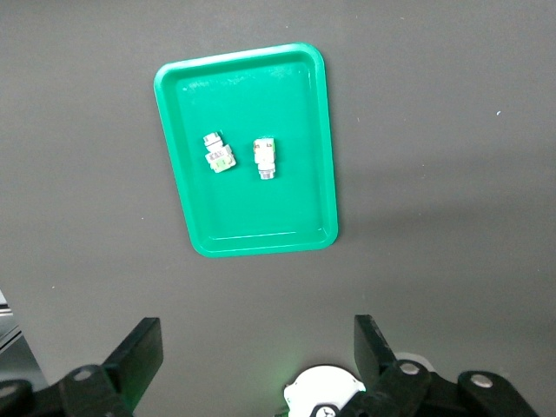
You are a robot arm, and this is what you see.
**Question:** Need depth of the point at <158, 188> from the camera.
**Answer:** 60.9cm

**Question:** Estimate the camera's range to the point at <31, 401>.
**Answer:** 9.9cm

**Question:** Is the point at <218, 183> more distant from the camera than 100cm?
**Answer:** No

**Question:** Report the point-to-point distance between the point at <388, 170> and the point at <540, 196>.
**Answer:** 25.4cm

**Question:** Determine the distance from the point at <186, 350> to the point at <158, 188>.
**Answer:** 37.2cm

